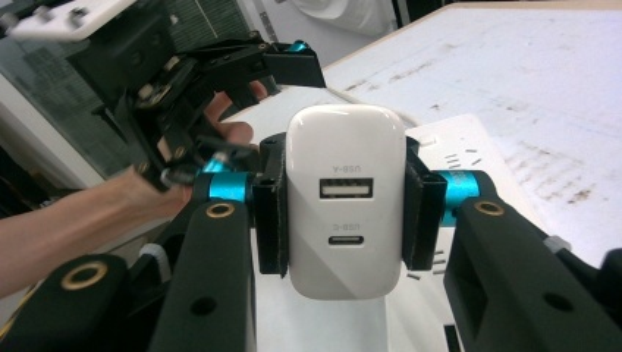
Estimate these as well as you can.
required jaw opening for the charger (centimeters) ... 3.3
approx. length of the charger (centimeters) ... 5.8
